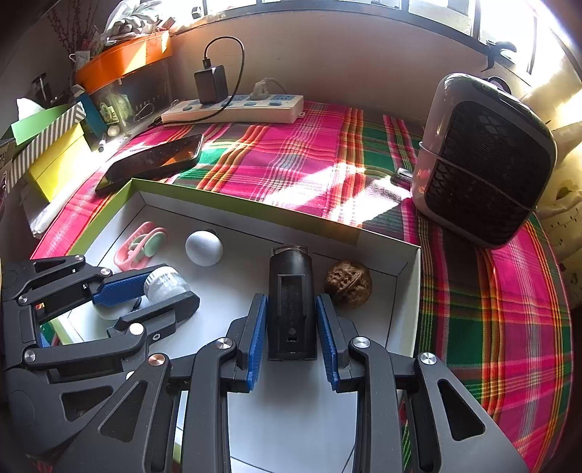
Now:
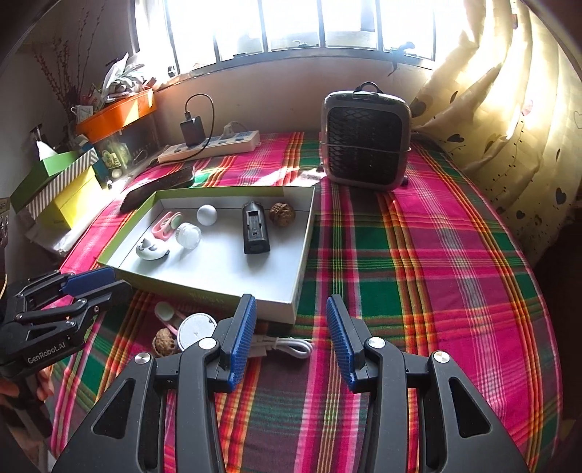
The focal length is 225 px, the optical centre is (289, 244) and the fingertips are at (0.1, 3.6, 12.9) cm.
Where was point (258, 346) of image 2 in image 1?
out of view
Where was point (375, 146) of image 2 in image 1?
[503, 188]
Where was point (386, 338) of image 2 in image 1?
out of view
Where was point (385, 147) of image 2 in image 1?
[515, 195]
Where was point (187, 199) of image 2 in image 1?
[178, 202]
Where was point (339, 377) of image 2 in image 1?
out of view
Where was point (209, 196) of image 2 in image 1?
[214, 206]
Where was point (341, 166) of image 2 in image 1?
[445, 197]
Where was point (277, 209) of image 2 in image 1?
[344, 280]
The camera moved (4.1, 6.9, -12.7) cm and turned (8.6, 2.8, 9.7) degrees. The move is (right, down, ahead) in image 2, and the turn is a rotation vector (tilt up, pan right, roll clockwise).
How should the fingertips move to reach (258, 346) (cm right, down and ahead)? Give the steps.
Match in image 1: out of view, so can't triangulate
Depth by eye ≈ 15.4 cm
Right of the camera ≈ -2.3 cm
Down from the camera ≈ 7.6 cm
From the fingertips = (right, down, depth) − fingertips = (-2.3, 7.6, 15.4) − (0.1, 3.6, 12.9) = (-2.4, 4.0, 2.5) cm
Between the fingers? no
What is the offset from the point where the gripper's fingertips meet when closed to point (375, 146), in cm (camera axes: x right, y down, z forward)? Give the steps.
Match in image 1: (503, 188)
Lens distortion: too large to triangulate
Depth by eye ≈ 24.2 cm
Right of the camera ≈ 10.5 cm
Down from the camera ≈ -11.9 cm
From the fingertips = (right, down, depth) − fingertips = (10.5, -11.9, 24.2) − (0.1, 3.6, 12.9) = (10.4, -15.5, 11.3) cm
Between the fingers? no
